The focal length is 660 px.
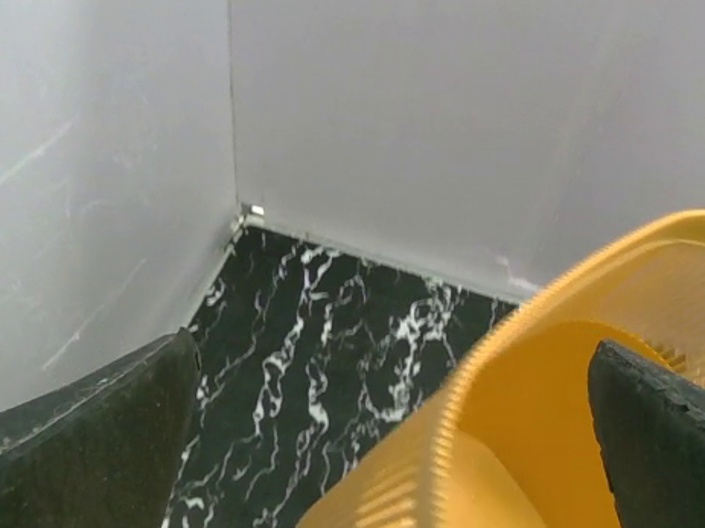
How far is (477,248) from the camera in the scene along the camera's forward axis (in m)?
0.843

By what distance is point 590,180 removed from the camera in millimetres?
723

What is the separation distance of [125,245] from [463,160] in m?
0.376

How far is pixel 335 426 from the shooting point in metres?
0.707

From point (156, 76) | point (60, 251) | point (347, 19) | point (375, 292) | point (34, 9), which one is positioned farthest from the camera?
point (375, 292)

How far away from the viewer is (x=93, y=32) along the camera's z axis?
49.3 centimetres

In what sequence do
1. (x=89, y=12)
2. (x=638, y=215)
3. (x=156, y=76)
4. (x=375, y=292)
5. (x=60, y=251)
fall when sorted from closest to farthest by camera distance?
1. (x=89, y=12)
2. (x=60, y=251)
3. (x=156, y=76)
4. (x=638, y=215)
5. (x=375, y=292)

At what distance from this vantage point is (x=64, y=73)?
0.477 metres

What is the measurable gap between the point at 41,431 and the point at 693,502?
0.092 m

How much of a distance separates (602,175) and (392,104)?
0.810ft

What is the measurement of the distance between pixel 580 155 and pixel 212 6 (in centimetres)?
41.3

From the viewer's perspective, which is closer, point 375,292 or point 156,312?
point 156,312

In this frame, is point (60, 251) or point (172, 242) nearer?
point (60, 251)

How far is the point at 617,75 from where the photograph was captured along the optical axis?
2.079ft

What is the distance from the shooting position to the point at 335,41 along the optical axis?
27.50 inches

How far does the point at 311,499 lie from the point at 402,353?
0.666ft

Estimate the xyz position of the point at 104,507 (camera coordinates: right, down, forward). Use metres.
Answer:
(-0.039, 0.038, 0.105)

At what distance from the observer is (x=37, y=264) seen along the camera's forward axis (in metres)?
0.514

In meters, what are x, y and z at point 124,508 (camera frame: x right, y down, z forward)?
(-0.038, 0.041, 0.113)

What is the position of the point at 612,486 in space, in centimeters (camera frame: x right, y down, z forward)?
(5.2, 4.4, 12.7)

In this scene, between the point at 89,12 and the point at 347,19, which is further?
the point at 347,19

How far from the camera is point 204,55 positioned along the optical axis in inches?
26.61

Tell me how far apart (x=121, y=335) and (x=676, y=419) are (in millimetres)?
661
